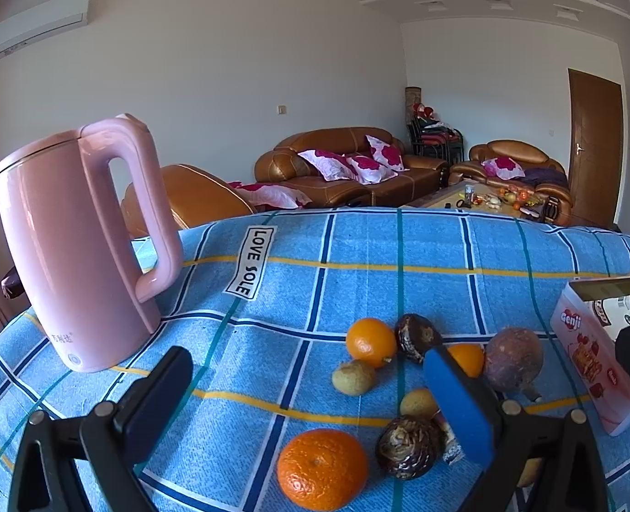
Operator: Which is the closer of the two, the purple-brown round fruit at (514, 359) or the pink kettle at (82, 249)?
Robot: The purple-brown round fruit.
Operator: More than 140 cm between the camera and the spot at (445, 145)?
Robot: Yes.
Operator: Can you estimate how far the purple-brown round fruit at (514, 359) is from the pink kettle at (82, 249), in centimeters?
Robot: 32.9 cm.
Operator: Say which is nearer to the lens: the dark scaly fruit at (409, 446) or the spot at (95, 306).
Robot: The dark scaly fruit at (409, 446).
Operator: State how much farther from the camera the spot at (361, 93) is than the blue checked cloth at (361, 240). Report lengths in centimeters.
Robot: 275.4 cm.
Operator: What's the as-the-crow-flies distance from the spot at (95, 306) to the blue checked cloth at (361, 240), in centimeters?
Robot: 26.9 cm.
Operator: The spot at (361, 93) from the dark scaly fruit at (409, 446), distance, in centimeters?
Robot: 367.5 cm.
